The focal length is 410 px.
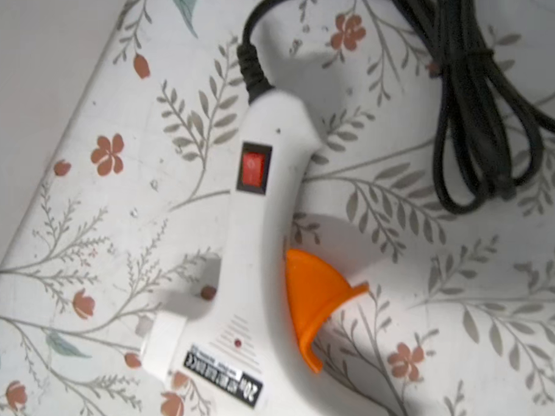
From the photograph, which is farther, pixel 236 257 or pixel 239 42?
pixel 239 42

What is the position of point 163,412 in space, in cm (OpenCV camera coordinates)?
(-4.6, 7.9, 17.3)

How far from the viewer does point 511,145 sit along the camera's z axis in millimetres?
130

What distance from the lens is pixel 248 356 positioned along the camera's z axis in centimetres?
13.9

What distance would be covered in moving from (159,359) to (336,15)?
0.132m

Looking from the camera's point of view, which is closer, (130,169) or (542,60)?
(542,60)

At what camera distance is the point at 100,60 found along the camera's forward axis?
18.5 centimetres

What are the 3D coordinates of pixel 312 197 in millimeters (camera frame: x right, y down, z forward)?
(14, -4, 153)

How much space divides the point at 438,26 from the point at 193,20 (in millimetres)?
95

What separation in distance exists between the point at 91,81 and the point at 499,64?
0.527ft

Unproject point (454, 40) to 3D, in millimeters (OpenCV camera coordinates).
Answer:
(56, -49, 124)

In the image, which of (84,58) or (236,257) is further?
(84,58)

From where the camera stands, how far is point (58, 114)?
179 millimetres

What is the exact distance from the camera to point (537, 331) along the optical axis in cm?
12.5

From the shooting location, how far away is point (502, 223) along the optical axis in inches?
5.11

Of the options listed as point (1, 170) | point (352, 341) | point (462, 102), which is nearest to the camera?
point (462, 102)

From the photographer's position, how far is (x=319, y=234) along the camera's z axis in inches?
6.00

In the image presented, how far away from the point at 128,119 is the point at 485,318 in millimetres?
156

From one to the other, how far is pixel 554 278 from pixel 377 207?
64mm

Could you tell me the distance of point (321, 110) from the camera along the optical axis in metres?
0.153

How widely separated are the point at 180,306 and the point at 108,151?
2.75 inches

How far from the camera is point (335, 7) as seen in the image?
15.2 centimetres

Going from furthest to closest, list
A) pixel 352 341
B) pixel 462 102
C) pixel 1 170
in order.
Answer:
pixel 1 170
pixel 352 341
pixel 462 102
